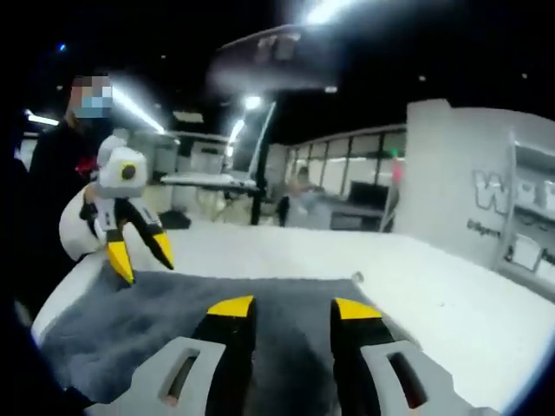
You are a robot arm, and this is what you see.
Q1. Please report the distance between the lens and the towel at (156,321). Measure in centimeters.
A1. Around 11.3 centimeters

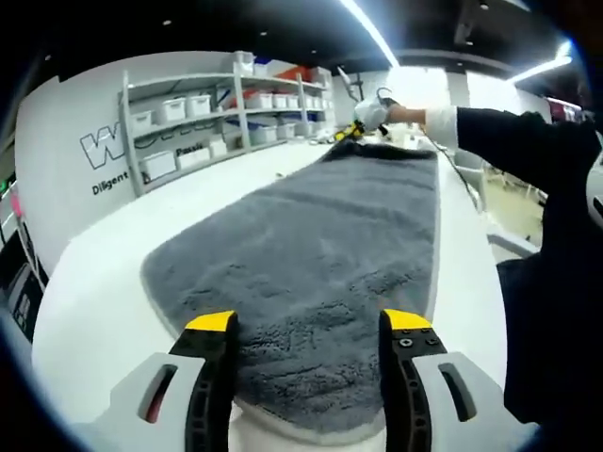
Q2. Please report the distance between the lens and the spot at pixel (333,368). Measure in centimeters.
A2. Around 8.6 centimeters

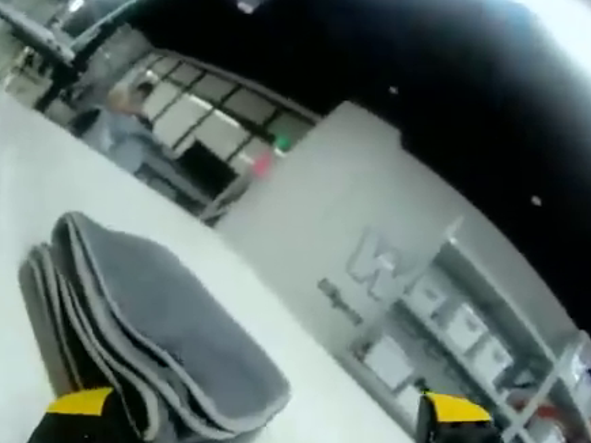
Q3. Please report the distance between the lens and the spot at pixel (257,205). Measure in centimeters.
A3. Around 295.7 centimeters

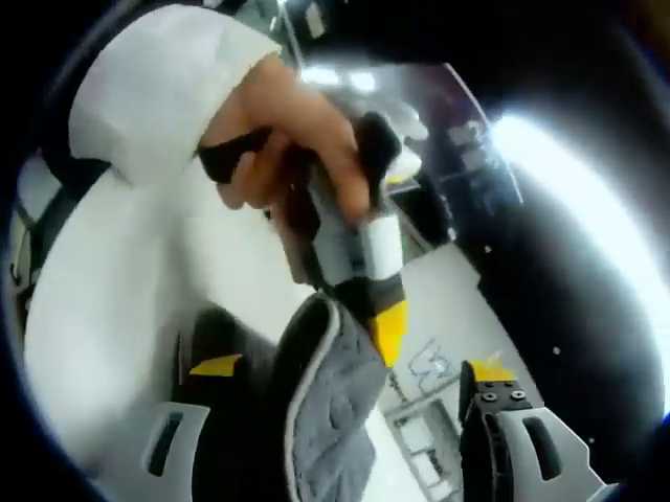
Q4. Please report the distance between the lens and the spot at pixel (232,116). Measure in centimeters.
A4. Around 8.8 centimeters

